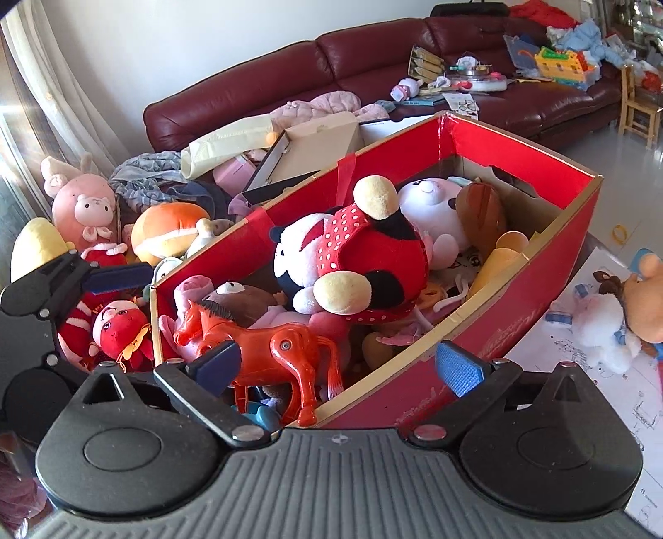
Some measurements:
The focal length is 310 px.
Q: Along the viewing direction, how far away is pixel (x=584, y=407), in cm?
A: I'd say 5 centimetres.
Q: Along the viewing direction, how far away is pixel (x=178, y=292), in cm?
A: I'd say 31 centimetres.
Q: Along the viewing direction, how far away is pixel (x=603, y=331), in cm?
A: I'd say 28 centimetres.
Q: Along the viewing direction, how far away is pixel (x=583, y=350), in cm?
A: I'd say 30 centimetres.
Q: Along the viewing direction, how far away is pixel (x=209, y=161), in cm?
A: I'd say 83 centimetres.
